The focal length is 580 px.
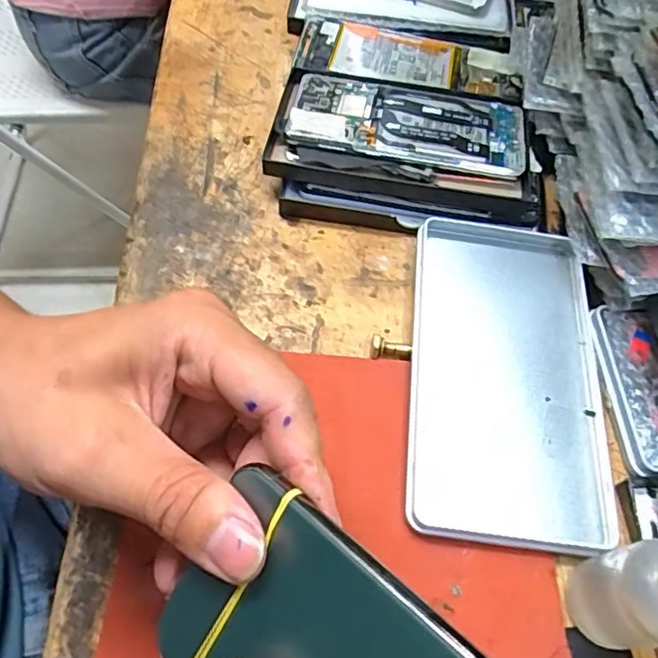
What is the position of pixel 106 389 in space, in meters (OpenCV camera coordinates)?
(-0.072, 0.019, 0.192)

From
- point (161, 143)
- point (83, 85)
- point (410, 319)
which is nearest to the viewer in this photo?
point (410, 319)

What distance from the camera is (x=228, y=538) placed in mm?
176

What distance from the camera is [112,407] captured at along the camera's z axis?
19.1 centimetres

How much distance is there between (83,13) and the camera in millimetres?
678

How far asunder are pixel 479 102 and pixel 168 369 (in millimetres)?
313

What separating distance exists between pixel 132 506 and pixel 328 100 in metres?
0.305

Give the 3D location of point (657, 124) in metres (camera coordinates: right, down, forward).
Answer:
(0.158, -0.098, 0.267)

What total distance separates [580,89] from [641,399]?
0.193 m

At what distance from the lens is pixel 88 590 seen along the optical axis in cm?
27.5

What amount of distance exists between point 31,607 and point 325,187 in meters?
0.315

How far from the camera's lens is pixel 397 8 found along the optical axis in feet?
1.522

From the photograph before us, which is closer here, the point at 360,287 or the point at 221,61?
the point at 360,287

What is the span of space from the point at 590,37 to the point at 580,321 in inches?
6.75

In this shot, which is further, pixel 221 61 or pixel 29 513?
pixel 221 61

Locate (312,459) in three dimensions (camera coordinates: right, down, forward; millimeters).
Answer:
(-5, 39, 183)

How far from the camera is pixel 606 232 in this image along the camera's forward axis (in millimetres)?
308

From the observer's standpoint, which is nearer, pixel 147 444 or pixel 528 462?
pixel 147 444

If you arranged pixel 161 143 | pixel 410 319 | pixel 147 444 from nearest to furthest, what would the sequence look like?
1. pixel 147 444
2. pixel 410 319
3. pixel 161 143

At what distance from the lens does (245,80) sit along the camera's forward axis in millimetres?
444

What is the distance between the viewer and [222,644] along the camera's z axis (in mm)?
185

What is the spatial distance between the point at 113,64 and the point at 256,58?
36.8 centimetres

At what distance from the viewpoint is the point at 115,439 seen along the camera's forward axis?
18.5 cm
